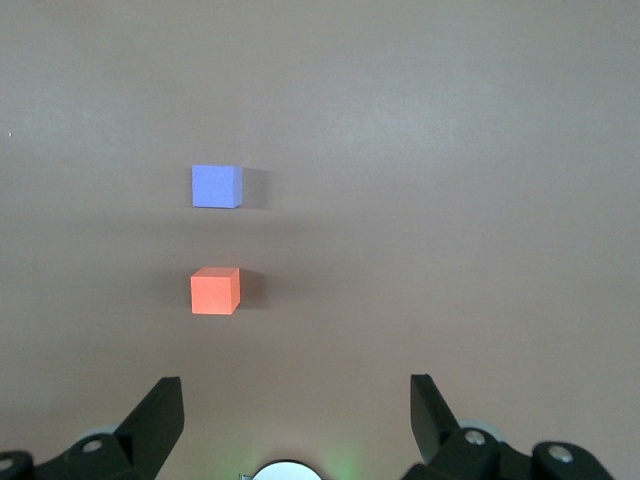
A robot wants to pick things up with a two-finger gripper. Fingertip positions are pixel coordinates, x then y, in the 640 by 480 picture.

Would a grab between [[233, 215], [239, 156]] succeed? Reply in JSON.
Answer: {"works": true}

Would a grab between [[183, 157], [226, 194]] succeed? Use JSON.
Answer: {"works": false, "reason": "finger_hits_object"}

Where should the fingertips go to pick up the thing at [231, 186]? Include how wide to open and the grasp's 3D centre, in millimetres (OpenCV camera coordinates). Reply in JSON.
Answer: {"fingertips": [[205, 209], [227, 159]], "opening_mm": 86, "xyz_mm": [-162, -86, 588]}

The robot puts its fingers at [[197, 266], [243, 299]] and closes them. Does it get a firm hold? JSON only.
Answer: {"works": true}

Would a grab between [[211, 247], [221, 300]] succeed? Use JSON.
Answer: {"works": false, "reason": "finger_hits_object"}

